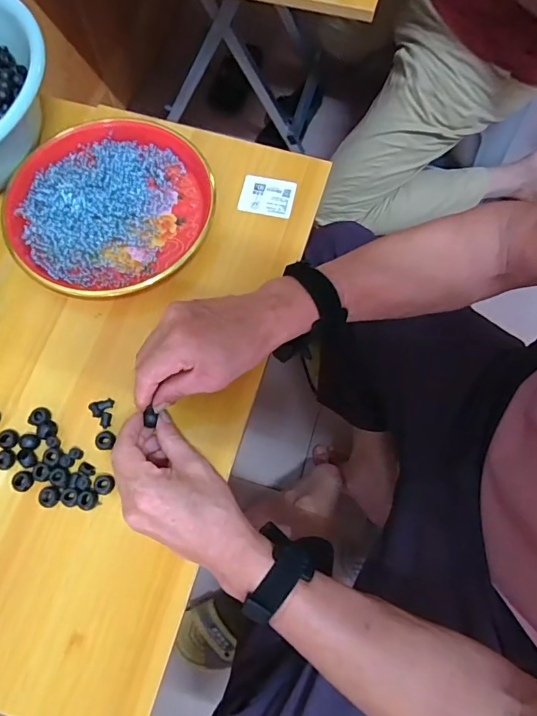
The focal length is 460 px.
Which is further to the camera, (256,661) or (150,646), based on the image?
(256,661)

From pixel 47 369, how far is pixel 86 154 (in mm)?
250

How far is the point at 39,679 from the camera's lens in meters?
0.35

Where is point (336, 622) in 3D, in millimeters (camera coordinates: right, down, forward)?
(48, 189, 329)

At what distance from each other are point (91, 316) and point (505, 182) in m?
0.79

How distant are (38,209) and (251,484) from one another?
55.1 cm

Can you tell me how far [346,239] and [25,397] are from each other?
0.49 meters

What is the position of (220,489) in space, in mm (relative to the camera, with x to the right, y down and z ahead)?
(-39, 105, 366)

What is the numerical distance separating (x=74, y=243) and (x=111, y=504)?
26.6 centimetres

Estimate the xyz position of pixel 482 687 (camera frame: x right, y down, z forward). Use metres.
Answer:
(0.140, 0.216, 0.304)

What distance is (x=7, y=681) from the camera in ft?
1.15

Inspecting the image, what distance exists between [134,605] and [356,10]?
0.73 m

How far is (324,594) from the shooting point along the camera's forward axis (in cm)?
34.1

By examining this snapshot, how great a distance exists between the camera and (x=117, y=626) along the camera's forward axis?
378mm

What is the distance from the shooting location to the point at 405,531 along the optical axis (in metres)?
0.51

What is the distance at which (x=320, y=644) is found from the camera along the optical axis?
326 millimetres

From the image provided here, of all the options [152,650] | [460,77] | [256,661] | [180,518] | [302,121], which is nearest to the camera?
[180,518]

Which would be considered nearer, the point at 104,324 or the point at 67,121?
the point at 104,324

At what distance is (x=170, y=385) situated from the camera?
36.7 centimetres

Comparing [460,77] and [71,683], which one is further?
[460,77]

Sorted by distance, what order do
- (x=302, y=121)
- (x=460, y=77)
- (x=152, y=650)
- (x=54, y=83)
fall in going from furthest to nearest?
(x=302, y=121), (x=54, y=83), (x=460, y=77), (x=152, y=650)

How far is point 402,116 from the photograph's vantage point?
0.76 meters

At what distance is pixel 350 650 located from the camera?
12.59 inches
